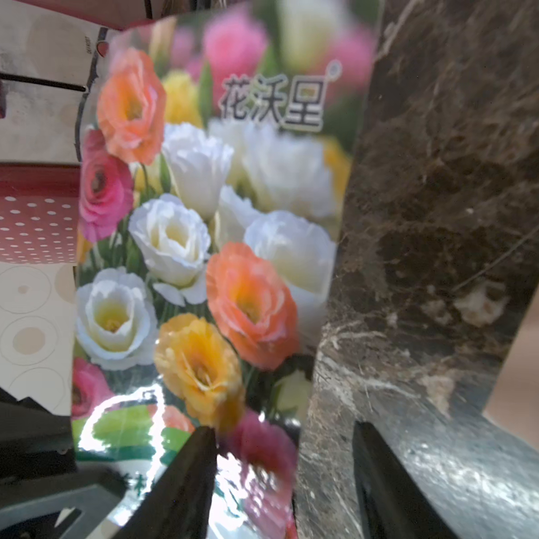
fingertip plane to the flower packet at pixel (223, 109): 24 mm.
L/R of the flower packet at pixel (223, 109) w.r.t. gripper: Left.
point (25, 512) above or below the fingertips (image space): Below.
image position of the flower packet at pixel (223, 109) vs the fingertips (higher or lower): Higher.
